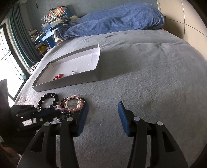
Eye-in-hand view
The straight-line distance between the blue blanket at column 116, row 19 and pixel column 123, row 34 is 13.9 inches.
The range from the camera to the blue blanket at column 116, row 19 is 25.5 inches.
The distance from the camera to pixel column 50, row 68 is 14.4 inches.
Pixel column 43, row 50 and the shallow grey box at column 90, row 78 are 90.0 inches apart.
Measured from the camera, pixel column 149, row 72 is 7.3 inches away.
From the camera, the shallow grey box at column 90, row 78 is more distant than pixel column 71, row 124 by 5.3 inches.
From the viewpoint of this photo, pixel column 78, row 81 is 8.4 inches away.
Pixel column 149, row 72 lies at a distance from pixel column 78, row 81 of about 7.6 inches.
